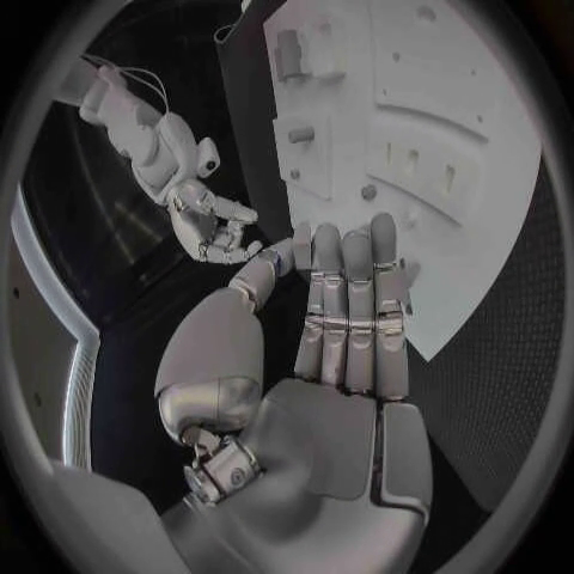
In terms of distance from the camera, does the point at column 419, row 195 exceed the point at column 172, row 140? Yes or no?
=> no
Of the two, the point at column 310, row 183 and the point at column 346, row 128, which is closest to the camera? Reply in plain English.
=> The point at column 346, row 128 is nearer.
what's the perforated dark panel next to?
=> the white board
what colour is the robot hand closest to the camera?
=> grey
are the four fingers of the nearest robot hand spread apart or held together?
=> They are held close together, side by side.
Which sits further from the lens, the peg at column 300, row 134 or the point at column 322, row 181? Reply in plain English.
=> The point at column 322, row 181 is further.
